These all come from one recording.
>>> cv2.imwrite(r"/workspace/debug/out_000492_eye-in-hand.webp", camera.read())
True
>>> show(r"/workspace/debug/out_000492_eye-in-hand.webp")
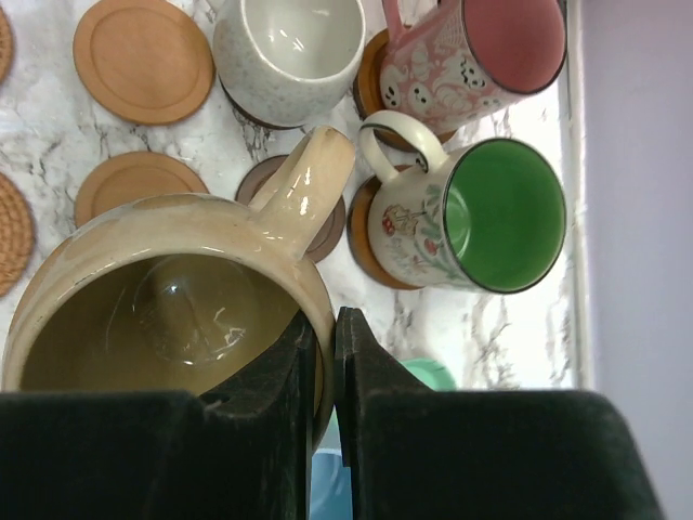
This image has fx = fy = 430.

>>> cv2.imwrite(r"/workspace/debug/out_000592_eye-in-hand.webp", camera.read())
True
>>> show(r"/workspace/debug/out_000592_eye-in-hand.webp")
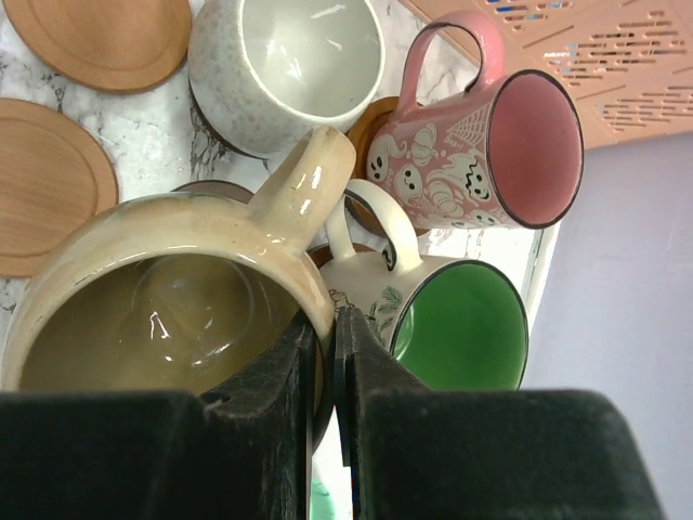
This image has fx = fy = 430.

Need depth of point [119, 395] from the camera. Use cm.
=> That's 3.5 centimetres.
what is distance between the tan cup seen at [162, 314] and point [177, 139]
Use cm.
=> My estimate is 13.5 centimetres.
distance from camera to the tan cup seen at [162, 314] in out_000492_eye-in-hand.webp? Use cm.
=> Roughly 16.7 centimetres.
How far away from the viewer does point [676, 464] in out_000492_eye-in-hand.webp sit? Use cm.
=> Maybe 40.8 centimetres.
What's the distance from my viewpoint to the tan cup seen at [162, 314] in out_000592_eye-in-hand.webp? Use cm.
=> Approximately 16.5 centimetres.
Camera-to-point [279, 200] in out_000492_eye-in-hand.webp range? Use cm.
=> Depth: 12.4 centimetres.
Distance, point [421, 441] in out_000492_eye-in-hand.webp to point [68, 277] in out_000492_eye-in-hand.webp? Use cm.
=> Close to 10.0 centimetres.
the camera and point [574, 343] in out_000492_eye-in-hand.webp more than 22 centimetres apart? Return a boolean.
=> True
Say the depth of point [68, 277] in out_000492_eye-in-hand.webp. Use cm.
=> Around 10.1 centimetres.
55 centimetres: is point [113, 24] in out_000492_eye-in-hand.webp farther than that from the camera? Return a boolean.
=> False
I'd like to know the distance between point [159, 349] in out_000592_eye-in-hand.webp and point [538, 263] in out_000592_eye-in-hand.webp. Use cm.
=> roughly 39.6 centimetres
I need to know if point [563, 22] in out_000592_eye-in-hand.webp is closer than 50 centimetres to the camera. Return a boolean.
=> True
